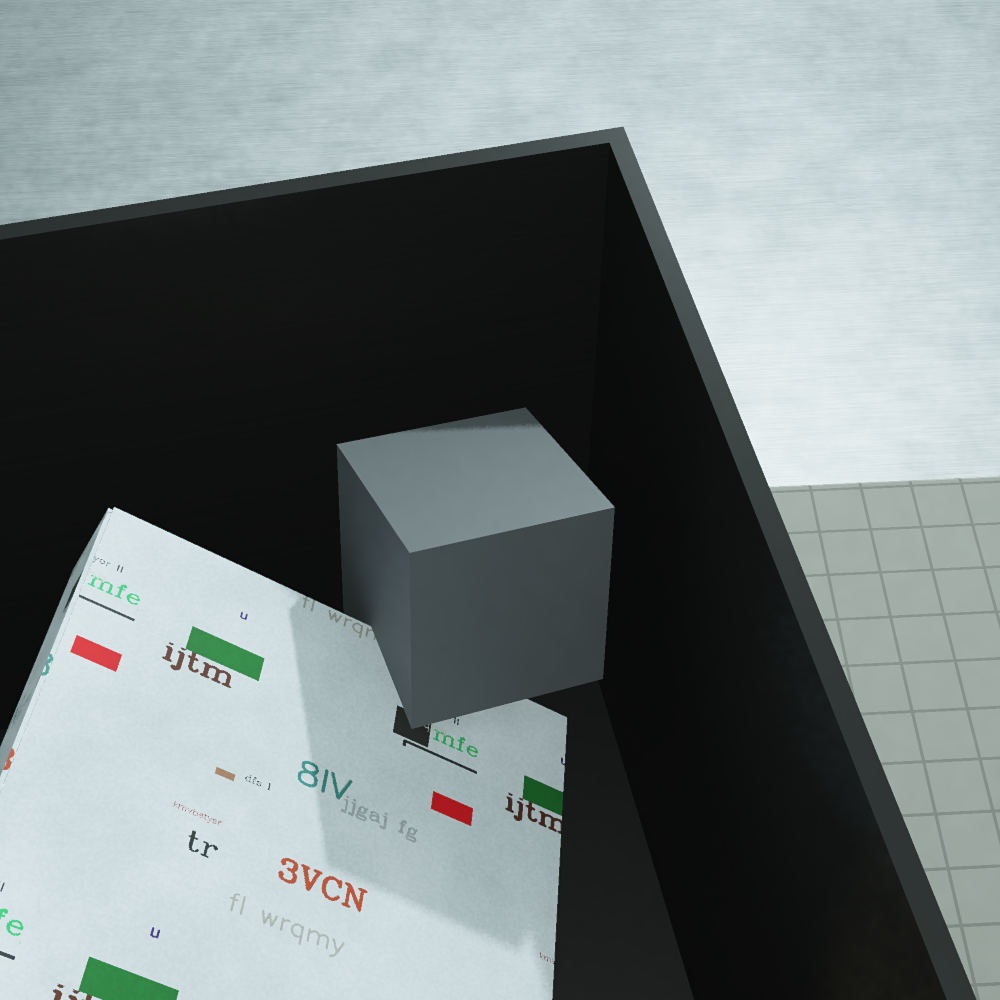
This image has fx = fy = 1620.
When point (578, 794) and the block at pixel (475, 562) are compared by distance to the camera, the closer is the block at pixel (475, 562).
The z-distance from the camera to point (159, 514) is 46.9 cm.
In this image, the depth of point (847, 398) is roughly 144.6 cm.
